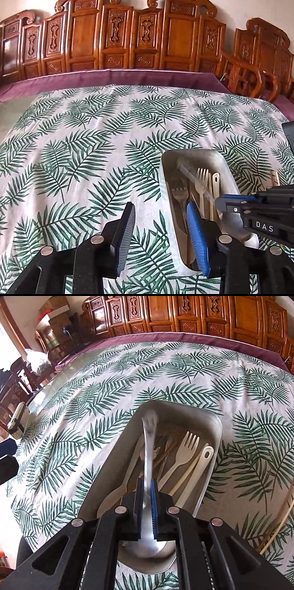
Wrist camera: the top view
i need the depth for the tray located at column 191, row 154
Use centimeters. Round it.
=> 31 centimeters.
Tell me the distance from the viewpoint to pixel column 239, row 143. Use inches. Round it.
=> 17 inches.
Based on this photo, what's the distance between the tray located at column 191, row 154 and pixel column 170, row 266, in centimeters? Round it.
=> 20 centimeters.
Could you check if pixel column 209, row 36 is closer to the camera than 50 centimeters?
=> No.
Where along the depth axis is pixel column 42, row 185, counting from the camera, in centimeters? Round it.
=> 29 centimeters.
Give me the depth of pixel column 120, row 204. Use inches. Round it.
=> 11 inches.
